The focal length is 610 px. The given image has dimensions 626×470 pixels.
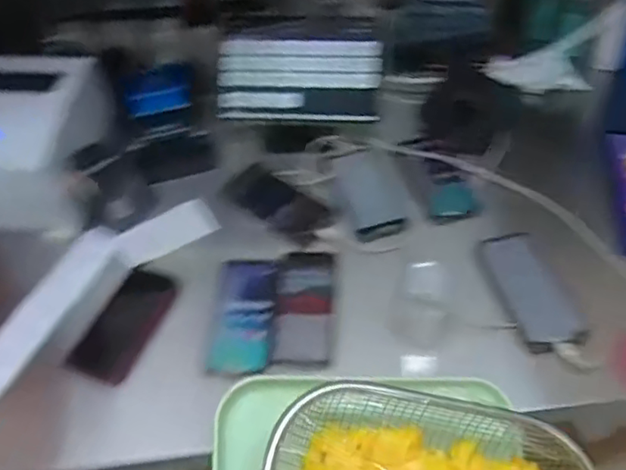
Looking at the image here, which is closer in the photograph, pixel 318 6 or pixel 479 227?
pixel 479 227

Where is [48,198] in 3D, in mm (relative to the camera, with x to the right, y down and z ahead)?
(-369, -50, 848)

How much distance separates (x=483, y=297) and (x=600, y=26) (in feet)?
1.819

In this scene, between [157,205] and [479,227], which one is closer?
[479,227]

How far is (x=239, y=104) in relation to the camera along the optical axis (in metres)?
0.967

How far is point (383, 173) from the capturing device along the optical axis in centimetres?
94.1

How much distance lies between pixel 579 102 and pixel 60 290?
916mm

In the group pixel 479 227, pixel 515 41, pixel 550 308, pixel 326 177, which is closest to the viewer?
pixel 550 308

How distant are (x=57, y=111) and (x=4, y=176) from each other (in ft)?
0.372

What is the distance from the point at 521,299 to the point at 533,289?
0.063 ft

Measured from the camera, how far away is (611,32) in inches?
40.56

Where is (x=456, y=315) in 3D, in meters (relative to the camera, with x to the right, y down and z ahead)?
(0.182, 0.102, 0.772)

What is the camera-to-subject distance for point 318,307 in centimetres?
79.5

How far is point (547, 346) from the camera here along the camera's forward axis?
73.6cm

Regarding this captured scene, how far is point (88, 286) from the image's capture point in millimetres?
827

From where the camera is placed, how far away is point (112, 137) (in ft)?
2.968

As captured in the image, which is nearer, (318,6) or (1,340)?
(1,340)

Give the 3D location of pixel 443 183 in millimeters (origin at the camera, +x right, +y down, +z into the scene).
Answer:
(195, -77, 905)

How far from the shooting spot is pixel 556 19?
1145mm

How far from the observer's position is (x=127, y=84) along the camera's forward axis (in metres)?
0.938

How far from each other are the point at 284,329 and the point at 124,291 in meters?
0.229

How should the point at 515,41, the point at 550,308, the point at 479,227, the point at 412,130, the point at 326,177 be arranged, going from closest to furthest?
the point at 550,308 → the point at 479,227 → the point at 326,177 → the point at 412,130 → the point at 515,41

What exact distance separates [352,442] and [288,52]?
2.309ft
